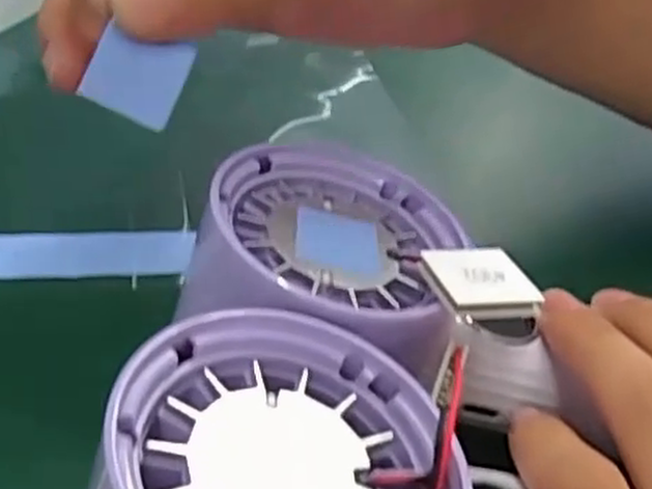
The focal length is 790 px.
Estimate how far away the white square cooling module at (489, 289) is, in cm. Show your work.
Edges: (420, 252), (536, 319)
Real size ≈ 2.9 cm
Size in pixels = sqrt((536 - 420)^2 + (319 - 252)^2) = 134 px
Distance from the camera = focal length * real size / size in pixels = 790 * 2.9 / 134 = 17.1 cm
